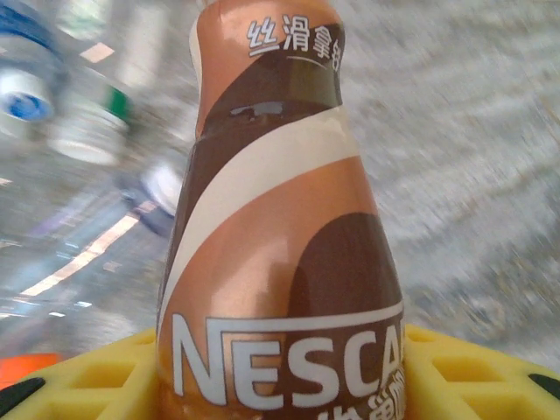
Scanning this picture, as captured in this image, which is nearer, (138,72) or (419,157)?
(419,157)

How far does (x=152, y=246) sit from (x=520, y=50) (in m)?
0.268

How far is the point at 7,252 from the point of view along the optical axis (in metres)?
0.259

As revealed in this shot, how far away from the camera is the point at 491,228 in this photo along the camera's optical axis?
0.186m

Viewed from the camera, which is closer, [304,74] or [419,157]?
[304,74]

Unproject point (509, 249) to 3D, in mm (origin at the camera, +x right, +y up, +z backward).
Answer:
(122, -21, -181)

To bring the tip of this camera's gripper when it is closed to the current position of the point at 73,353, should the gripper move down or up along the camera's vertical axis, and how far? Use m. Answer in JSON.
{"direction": "down", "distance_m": 0.059}

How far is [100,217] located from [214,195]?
15.0 centimetres

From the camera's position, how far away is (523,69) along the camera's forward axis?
20.7 centimetres

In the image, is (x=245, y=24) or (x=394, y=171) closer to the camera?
(x=245, y=24)

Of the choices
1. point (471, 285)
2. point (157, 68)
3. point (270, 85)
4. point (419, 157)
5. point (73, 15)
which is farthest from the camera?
point (157, 68)

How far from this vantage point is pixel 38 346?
23.0 cm

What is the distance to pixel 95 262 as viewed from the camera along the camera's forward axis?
0.238 metres

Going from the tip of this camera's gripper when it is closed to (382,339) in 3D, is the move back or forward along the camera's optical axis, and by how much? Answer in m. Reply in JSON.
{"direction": "back", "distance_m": 0.032}

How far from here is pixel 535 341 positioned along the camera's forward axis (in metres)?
0.167

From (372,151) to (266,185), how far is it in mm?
167

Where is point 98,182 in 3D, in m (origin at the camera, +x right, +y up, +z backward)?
(-0.139, 0.021, -0.258)

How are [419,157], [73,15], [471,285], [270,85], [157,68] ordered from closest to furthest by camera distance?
[270,85], [471,285], [419,157], [73,15], [157,68]

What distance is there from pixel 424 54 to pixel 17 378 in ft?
1.021

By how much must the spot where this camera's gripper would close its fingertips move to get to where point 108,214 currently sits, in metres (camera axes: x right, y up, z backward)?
(-0.097, 0.033, -0.094)

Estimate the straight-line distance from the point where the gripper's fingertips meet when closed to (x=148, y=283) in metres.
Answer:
0.159

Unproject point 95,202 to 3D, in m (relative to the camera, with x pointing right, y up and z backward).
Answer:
(-0.103, 0.004, -0.188)

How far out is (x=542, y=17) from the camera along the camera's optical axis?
0.214 metres

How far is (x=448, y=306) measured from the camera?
0.591 ft

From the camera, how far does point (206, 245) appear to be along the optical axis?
0.202ft

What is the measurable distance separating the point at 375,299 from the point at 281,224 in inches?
0.86
